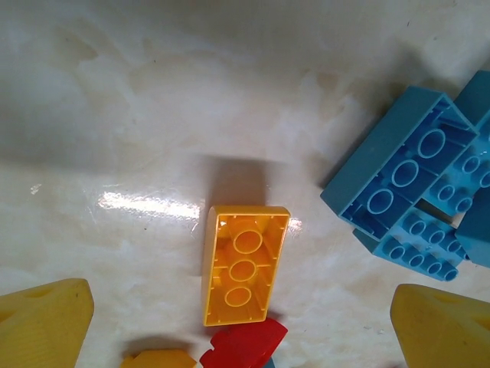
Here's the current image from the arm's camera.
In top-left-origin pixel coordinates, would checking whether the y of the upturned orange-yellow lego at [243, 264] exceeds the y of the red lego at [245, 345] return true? no
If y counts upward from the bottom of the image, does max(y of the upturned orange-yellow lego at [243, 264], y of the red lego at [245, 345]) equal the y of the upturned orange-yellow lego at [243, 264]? yes
